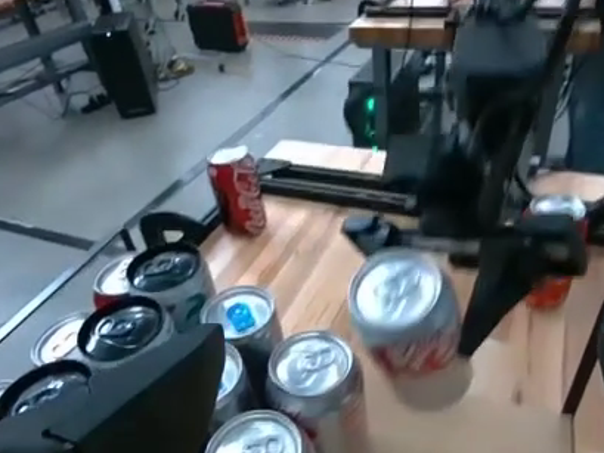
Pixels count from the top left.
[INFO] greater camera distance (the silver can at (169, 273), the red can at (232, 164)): red can
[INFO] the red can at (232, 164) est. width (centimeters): 5.9
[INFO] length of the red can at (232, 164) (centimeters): 12.5
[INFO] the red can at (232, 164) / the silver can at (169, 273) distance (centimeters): 32.0
